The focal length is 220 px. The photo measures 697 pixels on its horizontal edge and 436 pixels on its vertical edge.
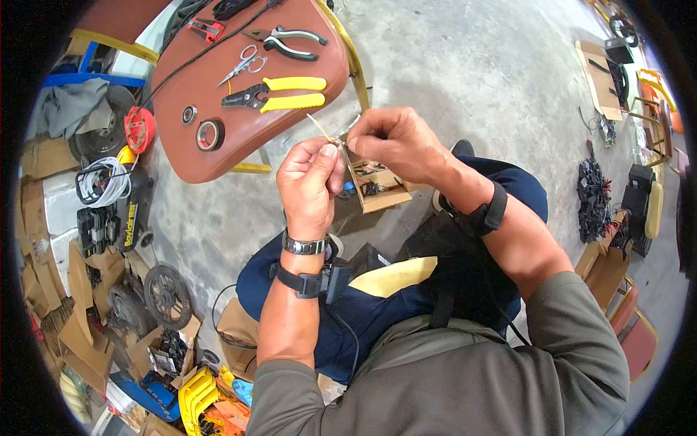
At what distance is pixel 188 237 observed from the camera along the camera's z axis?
880mm

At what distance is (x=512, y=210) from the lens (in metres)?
0.226

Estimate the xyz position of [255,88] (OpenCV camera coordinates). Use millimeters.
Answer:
(-145, -195, 260)

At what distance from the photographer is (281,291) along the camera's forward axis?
283 millimetres

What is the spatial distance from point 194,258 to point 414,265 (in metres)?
1.029

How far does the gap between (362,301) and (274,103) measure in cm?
40.1

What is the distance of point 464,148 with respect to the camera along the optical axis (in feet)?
2.124

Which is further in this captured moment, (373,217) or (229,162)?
(373,217)

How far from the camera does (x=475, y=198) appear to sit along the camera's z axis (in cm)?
23.0

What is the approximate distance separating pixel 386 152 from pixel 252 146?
0.763 feet

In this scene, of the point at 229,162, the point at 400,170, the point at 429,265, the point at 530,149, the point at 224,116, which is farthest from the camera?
the point at 530,149

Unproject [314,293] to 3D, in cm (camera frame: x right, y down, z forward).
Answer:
(-5.4, 9.7, 28.9)

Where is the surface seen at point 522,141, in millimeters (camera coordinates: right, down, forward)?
(662, -316, 652)

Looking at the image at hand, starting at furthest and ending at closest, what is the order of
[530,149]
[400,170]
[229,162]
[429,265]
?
[530,149] > [429,265] > [229,162] > [400,170]

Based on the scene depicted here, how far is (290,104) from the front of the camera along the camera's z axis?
0.266m

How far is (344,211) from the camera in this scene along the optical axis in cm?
77.6

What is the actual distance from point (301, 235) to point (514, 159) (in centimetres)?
83.8

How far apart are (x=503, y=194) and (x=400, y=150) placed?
14.0 cm

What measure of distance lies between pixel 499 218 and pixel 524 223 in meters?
0.041

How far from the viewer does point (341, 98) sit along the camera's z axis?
2.238 ft

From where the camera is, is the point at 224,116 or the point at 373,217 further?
the point at 373,217

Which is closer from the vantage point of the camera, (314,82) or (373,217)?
(314,82)

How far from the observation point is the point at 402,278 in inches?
20.91
